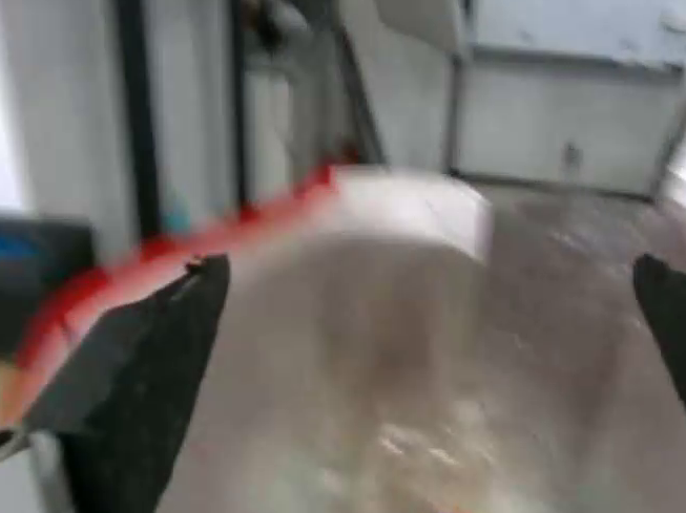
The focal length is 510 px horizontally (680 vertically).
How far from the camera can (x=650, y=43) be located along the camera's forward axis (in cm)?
244.0

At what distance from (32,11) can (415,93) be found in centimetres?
231.6

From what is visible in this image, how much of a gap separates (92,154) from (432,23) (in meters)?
1.212

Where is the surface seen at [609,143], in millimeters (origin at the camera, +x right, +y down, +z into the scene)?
(1498, -478, 2764)

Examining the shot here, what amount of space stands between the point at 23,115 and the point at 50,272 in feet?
0.512

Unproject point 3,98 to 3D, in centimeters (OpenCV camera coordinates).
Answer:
(-41.9, -14.7, 68.4)

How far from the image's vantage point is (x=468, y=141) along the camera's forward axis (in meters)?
2.840

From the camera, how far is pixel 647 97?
266.7 centimetres

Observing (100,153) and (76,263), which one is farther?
(100,153)

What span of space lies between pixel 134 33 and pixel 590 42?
2361 millimetres

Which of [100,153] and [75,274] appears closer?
[75,274]

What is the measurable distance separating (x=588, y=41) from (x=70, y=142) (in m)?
2.439

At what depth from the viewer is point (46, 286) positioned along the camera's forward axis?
2.099ft

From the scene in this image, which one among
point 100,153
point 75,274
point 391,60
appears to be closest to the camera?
point 75,274

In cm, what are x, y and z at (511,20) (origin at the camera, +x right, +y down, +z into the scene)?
(82.8, -87.0, 248.1)

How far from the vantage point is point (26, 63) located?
0.668 m

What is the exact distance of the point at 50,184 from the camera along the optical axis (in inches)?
28.26

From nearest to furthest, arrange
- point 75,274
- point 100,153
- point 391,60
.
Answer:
point 75,274
point 100,153
point 391,60

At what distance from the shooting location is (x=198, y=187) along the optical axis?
3.690 ft

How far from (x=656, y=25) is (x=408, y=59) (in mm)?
1242

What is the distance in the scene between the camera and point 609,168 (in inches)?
110.63

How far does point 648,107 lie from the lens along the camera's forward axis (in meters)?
2.686
